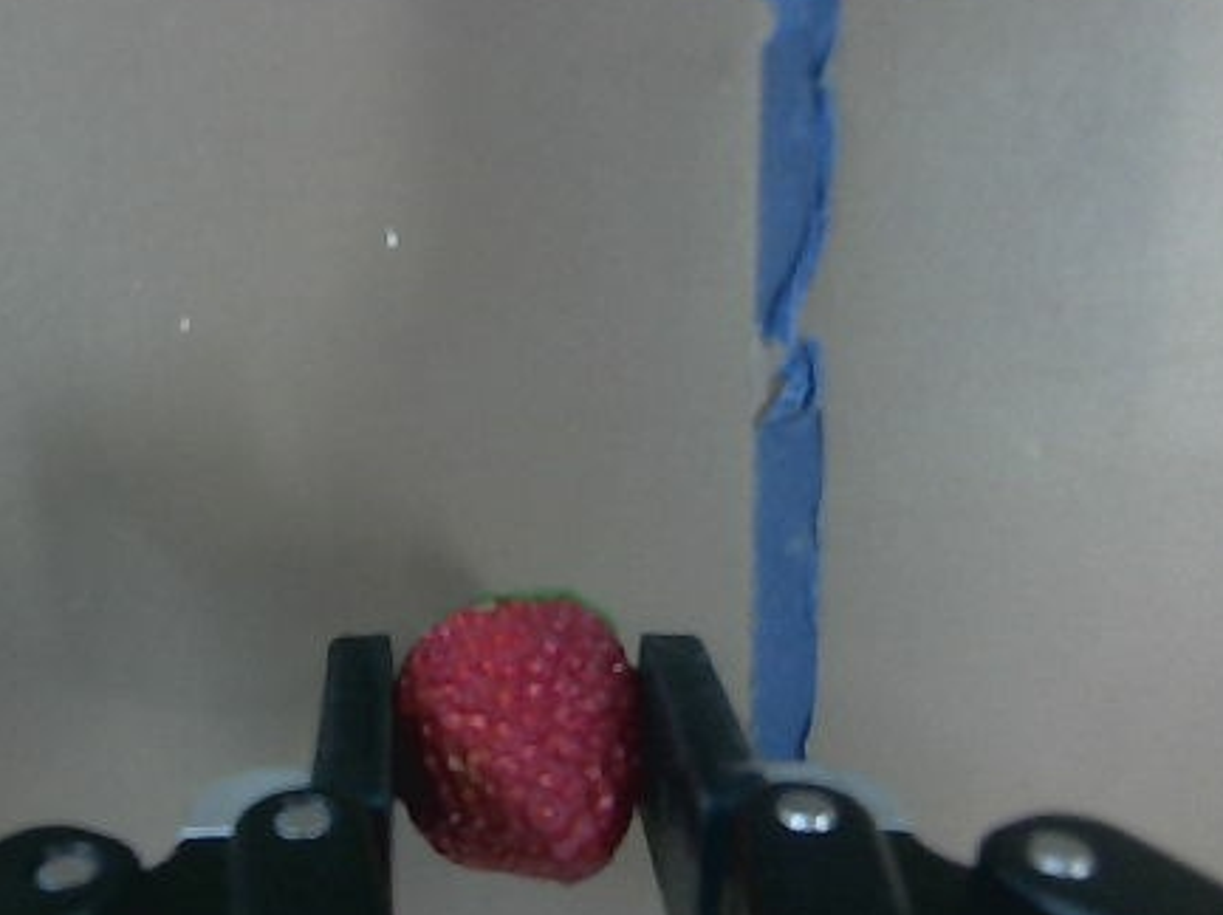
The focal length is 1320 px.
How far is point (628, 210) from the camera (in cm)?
15.6
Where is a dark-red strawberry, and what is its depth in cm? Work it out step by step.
Location: (518, 693)
Edge pixels: (516, 597), (516, 871)
Apparent span = 871 - 597 = 274 px
Physical span ≈ 3.0 cm
Depth = focal length · physical span / apparent span = 1320 · 3.0 / 274 = 14.5 cm
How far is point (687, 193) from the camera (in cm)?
15.7
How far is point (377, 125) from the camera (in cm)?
14.7
